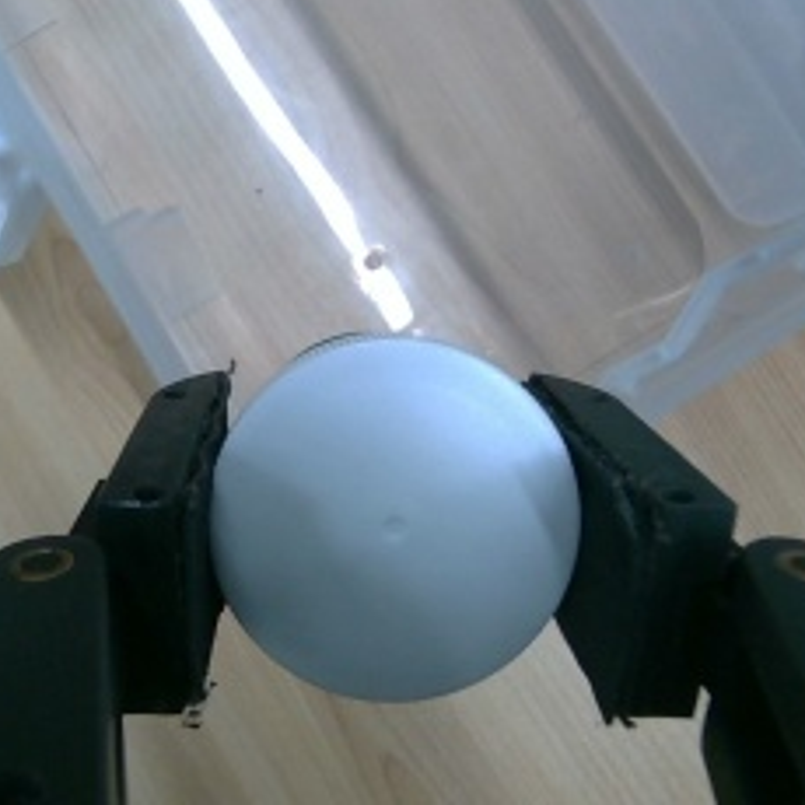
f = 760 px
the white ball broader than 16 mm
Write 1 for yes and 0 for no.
1
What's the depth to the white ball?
It's roughly 80 mm from the lens.
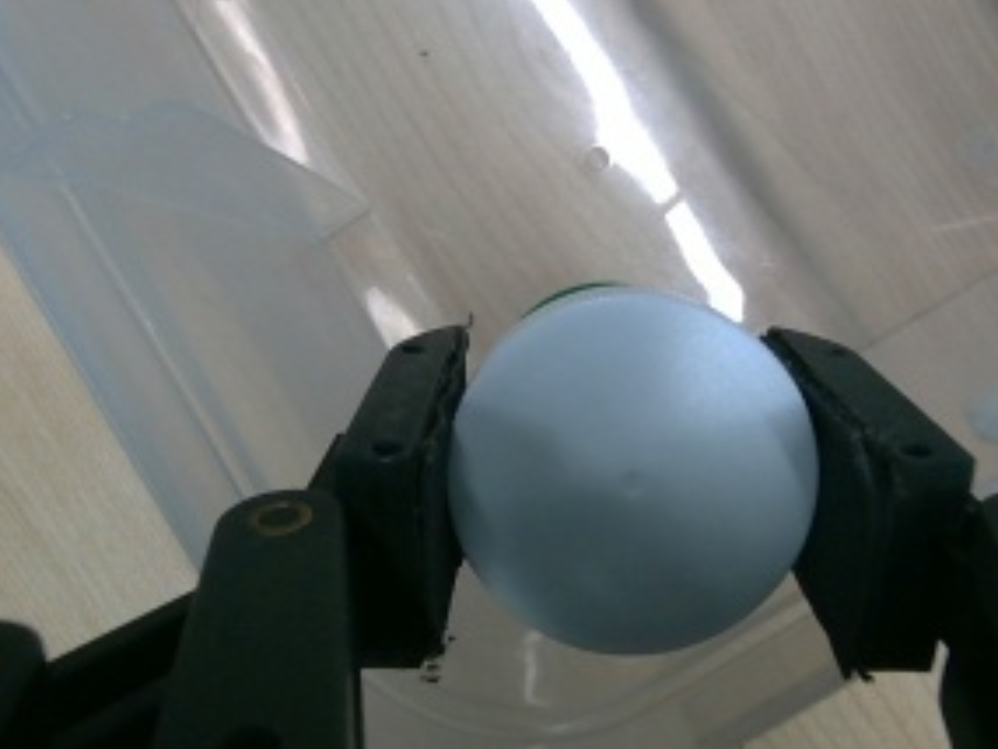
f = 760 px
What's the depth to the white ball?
It's roughly 79 mm from the lens.
